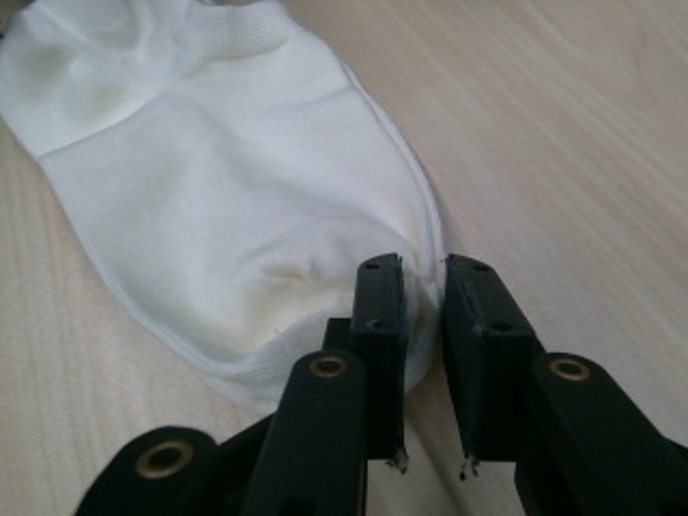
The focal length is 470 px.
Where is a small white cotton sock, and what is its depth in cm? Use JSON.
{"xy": [209, 138], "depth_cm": 11.5}
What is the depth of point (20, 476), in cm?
10.8
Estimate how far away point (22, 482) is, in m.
0.11
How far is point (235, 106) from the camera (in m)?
0.12
